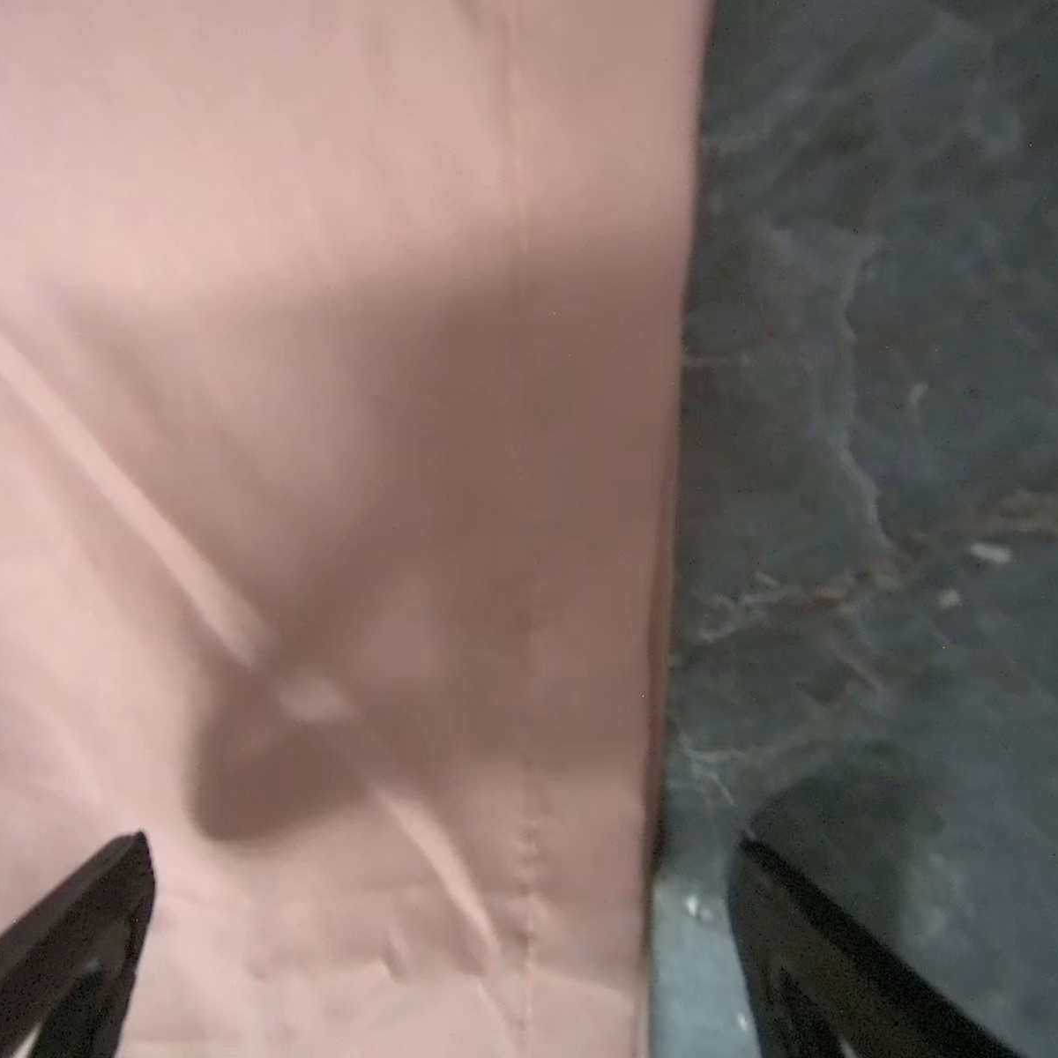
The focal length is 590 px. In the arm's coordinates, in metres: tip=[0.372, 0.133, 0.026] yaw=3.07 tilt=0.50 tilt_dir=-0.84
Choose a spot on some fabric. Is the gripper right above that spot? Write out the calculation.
Fabric: at (156, 324)
Spot straight below the gripper: (478, 802)
Offset right in the image ~ -0.043 m
Offset up in the image ~ 0.079 m
Image right, in the arm's axes = (cos(yaw), sin(yaw)) = (cos(3.07), sin(3.07)) = (-0.997, 0.072)
Image up, in the arm's axes = (-sin(yaw), cos(yaw)) = (-0.072, -0.997)
Move = offset right * image right + offset up * image up = -0.043 * (-0.997, 0.072) + 0.079 * (-0.072, -0.997) = (0.037, -0.082) m
Goal = tip + move = (0.372, 0.133) + (0.037, -0.082) = (0.409, 0.051) m
Length of the move = sqrt(0.037**2 + (-0.082)**2) = 0.090 m
Lined up (within 0.02 m)? 0.090 >= 0.02, so no
